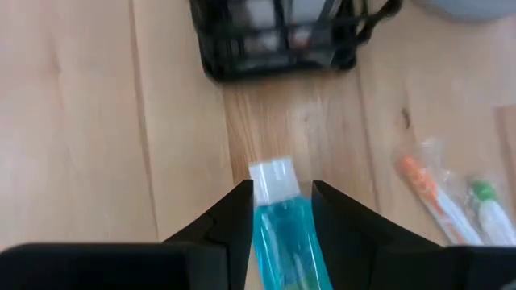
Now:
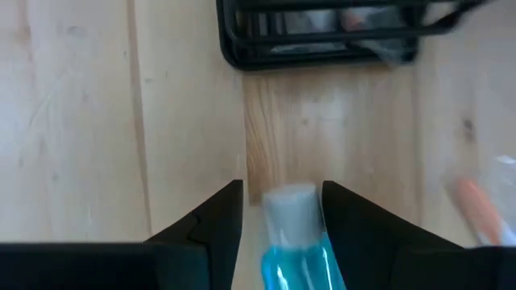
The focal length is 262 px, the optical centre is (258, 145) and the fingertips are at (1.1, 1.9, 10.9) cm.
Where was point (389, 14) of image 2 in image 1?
[323, 32]
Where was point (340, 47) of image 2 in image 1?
[292, 62]
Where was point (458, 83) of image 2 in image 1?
[392, 81]
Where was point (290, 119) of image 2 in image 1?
[262, 119]
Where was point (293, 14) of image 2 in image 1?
[255, 40]
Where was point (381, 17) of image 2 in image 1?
[318, 35]
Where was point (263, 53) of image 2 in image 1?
[236, 69]
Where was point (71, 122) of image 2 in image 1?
[90, 135]
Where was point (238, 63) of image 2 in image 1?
[217, 77]
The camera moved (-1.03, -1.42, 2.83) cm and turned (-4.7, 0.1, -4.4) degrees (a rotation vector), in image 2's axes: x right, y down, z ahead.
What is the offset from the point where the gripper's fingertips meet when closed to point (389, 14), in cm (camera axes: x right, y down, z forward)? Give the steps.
Same point in image 1: (323, 32)
Lens distortion: small
Corrected for the turn = (323, 32) rotated by (4.7, -0.1, 4.4) degrees = (335, 11)
Parallax in x = 335 - 389 = -54 px
Pixels from centre = 335 - 258 = 77 px
Depth = (focal length · move right - pixels from centre · move ahead) / parallax = (262 · (-1.03) - 77 · 2.83) / (-54) = (-269.86 - 217.91) / (-54) = -487.77 / (-54) = 9.0 cm
Right of the camera = (x - centre x) · depth / focal length = (389 - 258) · 9.0 / 262 = 4.5 cm
Down from the camera = (y - centre y) · depth / focal length = (14 - 145) · 9.0 / 262 = -4.5 cm
From the fingertips = (right, down, depth) - fingertips = (4.5, -4.5, 9.0) - (1.1, 1.9, 10.9) = (3.4, -6.4, -1.9) cm
If I closed now, would that point be between the fingertips? no
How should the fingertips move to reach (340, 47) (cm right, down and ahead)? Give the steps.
Same point in image 1: (292, 62)
Lens distortion: small
Corrected for the turn = (292, 62) rotated by (4.7, -0.1, 4.4) degrees = (300, 41)
Parallax in x = 300 - 340 = -40 px
Pixels from centre = 300 - 258 = 42 px
Depth = (focal length · move right - pixels from centre · move ahead) / parallax = (262 · (-1.03) - 42 · 2.83) / (-40) = (-269.86 - 118.86) / (-40) = -388.72 / (-40) = 9.7 cm
Right of the camera = (x - centre x) · depth / focal length = (340 - 258) · 9.7 / 262 = 3.0 cm
Down from the camera = (y - centre y) · depth / focal length = (47 - 145) · 9.7 / 262 = -3.6 cm
From the fingertips = (right, down, depth) - fingertips = (3.0, -3.6, 9.7) - (1.1, 1.9, 10.9) = (1.9, -5.5, -1.2) cm
If I closed now, would that point be between the fingertips? no
